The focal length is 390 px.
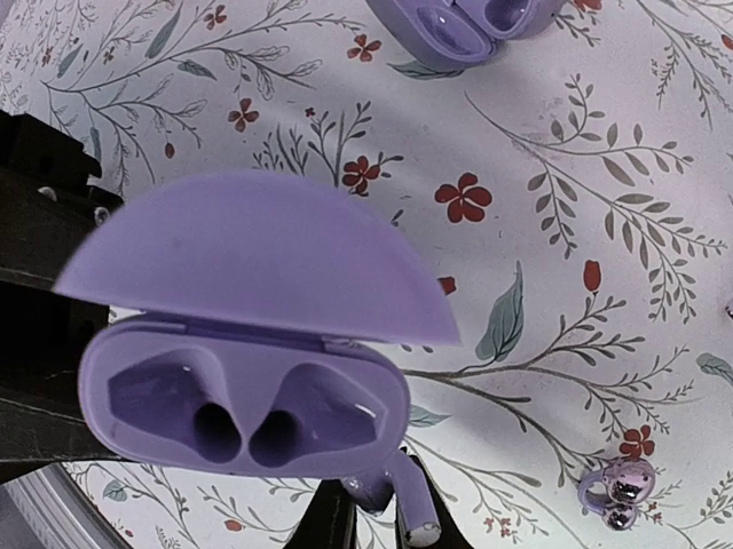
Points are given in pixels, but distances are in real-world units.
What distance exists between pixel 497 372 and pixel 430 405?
2.5 centimetres

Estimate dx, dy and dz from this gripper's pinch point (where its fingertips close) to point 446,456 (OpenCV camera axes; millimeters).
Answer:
(26, 12, 30)

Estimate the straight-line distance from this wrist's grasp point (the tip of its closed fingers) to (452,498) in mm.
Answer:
50

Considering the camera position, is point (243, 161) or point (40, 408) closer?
point (40, 408)

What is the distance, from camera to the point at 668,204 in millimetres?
100

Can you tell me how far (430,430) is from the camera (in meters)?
0.12

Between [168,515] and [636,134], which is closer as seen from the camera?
[636,134]

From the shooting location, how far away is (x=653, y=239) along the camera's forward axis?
0.336ft

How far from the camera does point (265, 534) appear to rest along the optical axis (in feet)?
0.48

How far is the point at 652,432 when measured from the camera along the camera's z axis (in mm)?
102

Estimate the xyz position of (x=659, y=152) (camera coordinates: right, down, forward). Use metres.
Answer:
(0.096, -0.039, 0.101)

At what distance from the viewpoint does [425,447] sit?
125 mm

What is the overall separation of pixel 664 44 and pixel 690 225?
0.07 m

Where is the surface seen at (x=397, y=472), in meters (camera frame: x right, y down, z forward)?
(0.006, 0.043, 0.075)

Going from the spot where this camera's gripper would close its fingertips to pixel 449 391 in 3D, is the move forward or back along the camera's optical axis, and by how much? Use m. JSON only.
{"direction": "forward", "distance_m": 0.029}

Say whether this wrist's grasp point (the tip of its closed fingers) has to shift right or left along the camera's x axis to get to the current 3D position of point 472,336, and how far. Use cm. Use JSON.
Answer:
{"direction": "right", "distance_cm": 3.2}

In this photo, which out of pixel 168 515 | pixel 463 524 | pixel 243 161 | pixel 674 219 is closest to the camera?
pixel 674 219

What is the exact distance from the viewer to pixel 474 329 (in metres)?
0.12

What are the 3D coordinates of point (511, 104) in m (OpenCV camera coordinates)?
(0.047, -0.055, 0.115)

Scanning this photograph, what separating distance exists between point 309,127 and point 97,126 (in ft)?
0.46

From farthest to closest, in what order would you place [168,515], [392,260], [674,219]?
[168,515] → [674,219] → [392,260]

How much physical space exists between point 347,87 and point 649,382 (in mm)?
147

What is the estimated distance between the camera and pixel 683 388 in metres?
0.10

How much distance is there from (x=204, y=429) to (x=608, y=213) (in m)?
0.12

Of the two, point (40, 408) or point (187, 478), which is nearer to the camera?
point (40, 408)

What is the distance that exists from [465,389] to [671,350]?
0.239 ft

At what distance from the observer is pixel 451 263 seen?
122mm
